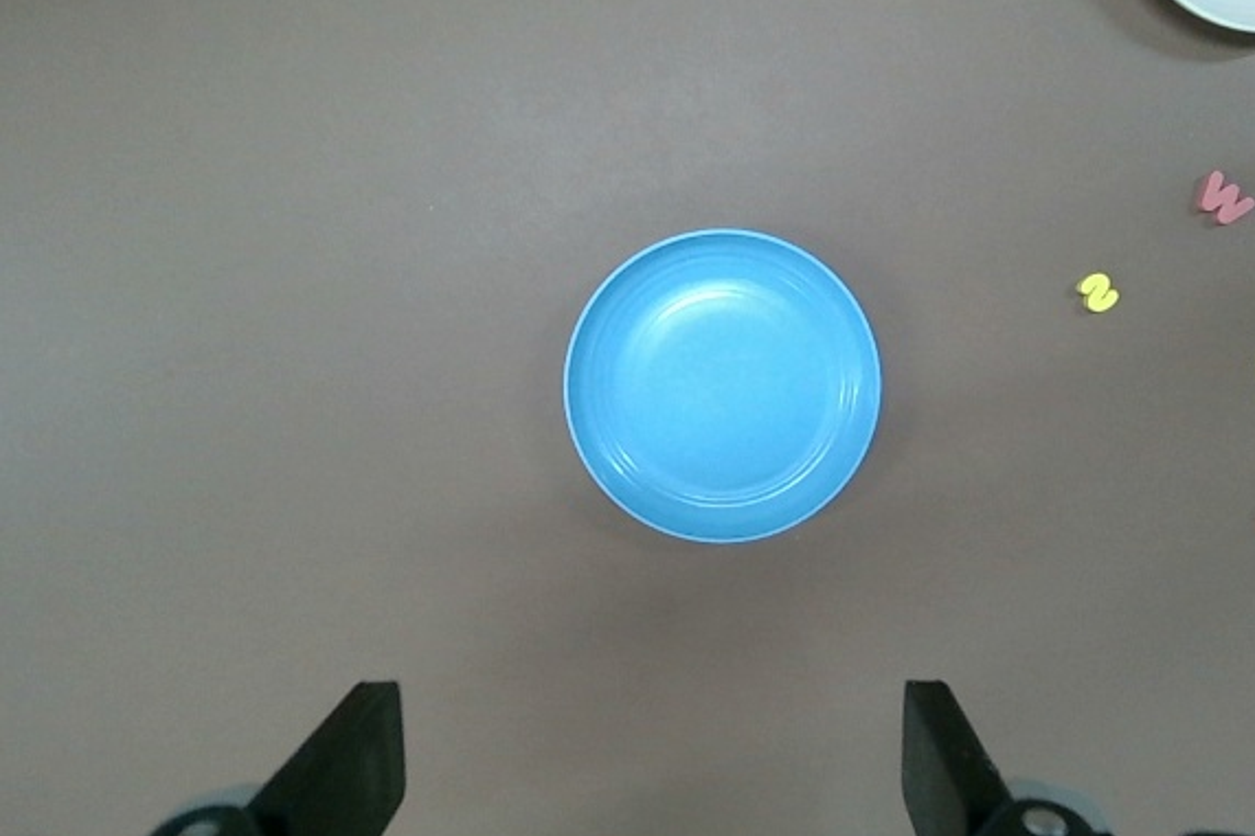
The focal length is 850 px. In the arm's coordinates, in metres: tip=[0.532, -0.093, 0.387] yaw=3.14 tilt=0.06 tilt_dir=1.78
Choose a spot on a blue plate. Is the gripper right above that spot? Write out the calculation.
Blue plate: pixel (725, 378)
Where the gripper would land: (685, 385)
Error right in the picture: about 0.026 m
Error up in the picture: about 0.004 m
Picture right, in the arm's axes = (cos(yaw), sin(yaw)) = (cos(3.14), sin(3.14)) = (-1.000, 0.002)
Picture up, in the arm's axes = (-sin(yaw), cos(yaw)) = (-0.002, -1.000)
Move = error right * picture right + error up * picture up = 0.026 * (-1.000, 0.002) + 0.004 * (-0.002, -1.000) = (-0.026, -0.004) m
Goal = tip + move = (0.532, -0.093) + (-0.026, -0.004) = (0.506, -0.097) m
Length of the move = sqrt((-0.026)^2 + (-0.004)^2) = 0.026 m
Lined up (within 0.02 m)? 0.026 >= 0.02, so no
